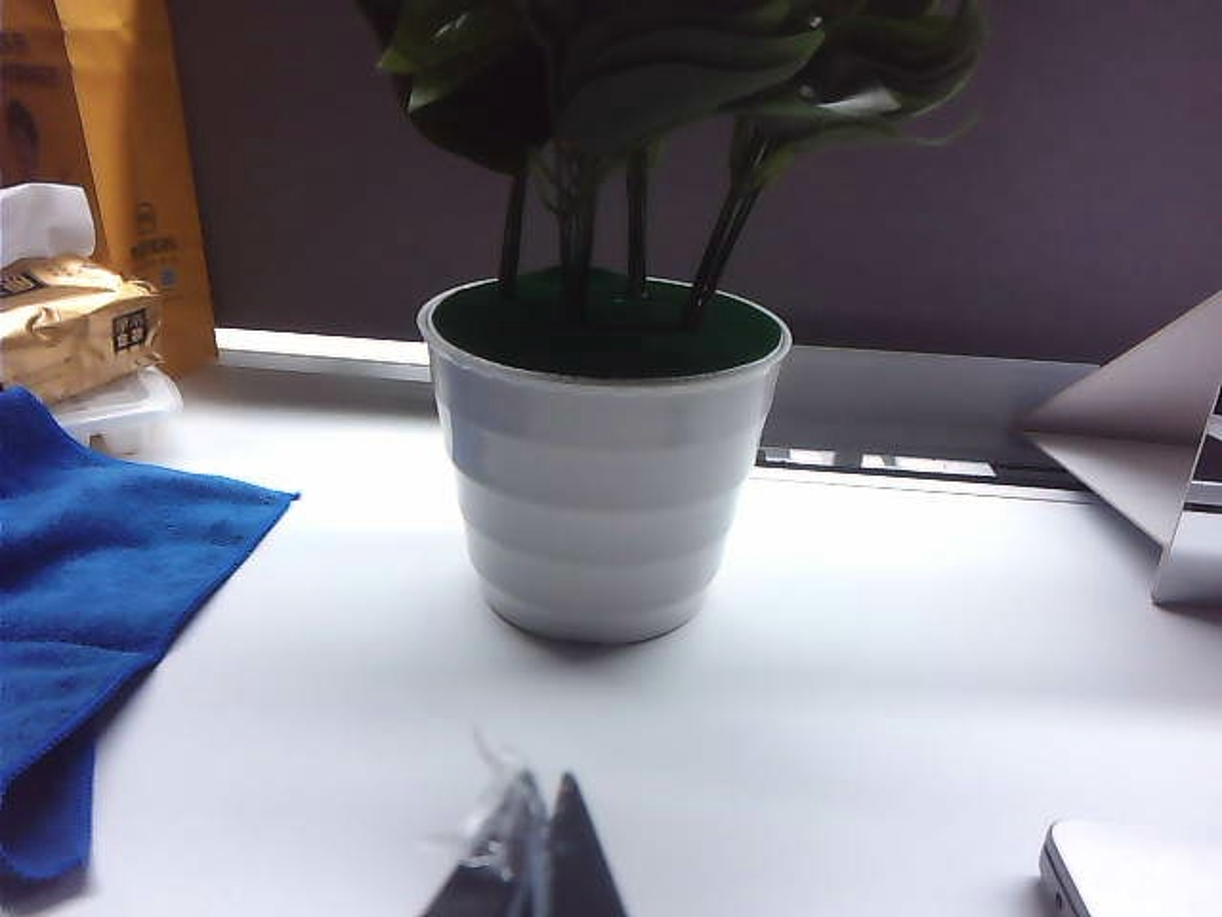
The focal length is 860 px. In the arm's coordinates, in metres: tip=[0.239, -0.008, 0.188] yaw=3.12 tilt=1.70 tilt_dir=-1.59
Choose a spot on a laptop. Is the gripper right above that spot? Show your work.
Laptop: pixel (1135, 870)
Going straight down, the gripper lands: below the picture
Offset right in the picture ~ 0.167 m
Offset up in the picture ~ 0.129 m
Picture right, in the arm's axes = (cos(yaw), sin(yaw)) = (cos(3.12), sin(3.12)) = (-1.000, 0.022)
Picture up, in the arm's axes = (-sin(yaw), cos(yaw)) = (-0.022, -1.000)
Move = offset right * picture right + offset up * picture up = 0.167 * (-1.000, 0.022) + 0.129 * (-0.022, -1.000) = (-0.170, -0.125) m
New position = tip + move = (0.239, -0.008) + (-0.170, -0.125) = (0.069, -0.133) m
Length of the move = sqrt((-0.170)**2 + (-0.125)**2) = 0.211 m
Lined up (within 0.02 m)? 0.211 >= 0.02, so no
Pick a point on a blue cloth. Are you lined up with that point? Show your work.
Blue cloth: pixel (94, 593)
Going straight down, the gripper lands: below the picture
Offset right in the picture ~ -0.226 m
Offset up in the picture ~ 0.263 m
Picture right, in the arm's axes = (cos(yaw), sin(yaw)) = (cos(3.12), sin(3.12)) = (-1.000, 0.022)
Picture up, in the arm's axes = (-sin(yaw), cos(yaw)) = (-0.022, -1.000)
Move = offset right * picture right + offset up * picture up = -0.226 * (-1.000, 0.022) + 0.263 * (-0.022, -1.000) = (0.220, -0.268) m
New position = tip + move = (0.239, -0.008) + (0.220, -0.268) = (0.459, -0.276) m
Length of the move = sqrt(0.220**2 + (-0.268)**2) = 0.347 m
Lined up (within 0.02 m)? 0.347 >= 0.02, so no
